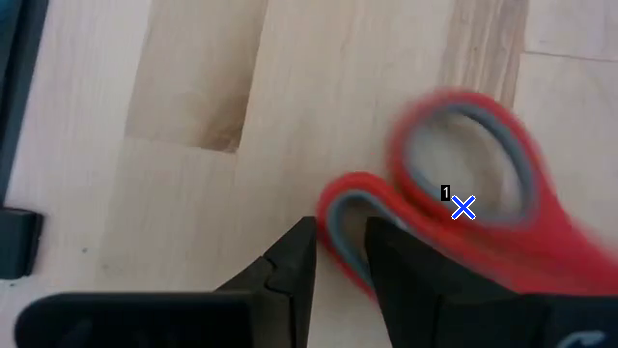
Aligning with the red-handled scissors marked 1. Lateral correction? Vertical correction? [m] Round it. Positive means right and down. [0.04, -0.01]
